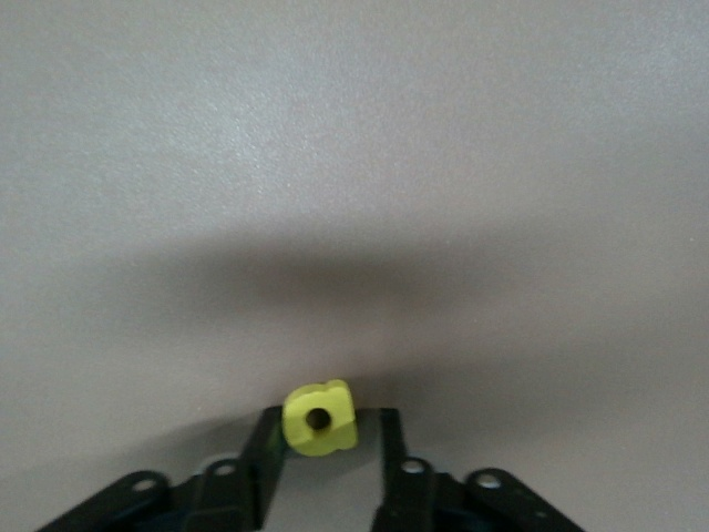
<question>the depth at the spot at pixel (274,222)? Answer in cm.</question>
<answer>14.6</answer>
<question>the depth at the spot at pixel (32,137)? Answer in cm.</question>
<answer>13.3</answer>
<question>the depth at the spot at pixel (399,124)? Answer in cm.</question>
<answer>14.7</answer>
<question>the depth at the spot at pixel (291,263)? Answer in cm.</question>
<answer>14.9</answer>
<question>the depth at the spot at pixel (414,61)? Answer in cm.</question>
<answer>14.5</answer>
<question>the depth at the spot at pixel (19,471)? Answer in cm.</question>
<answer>14.6</answer>
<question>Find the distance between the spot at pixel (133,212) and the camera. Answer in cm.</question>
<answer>14.0</answer>
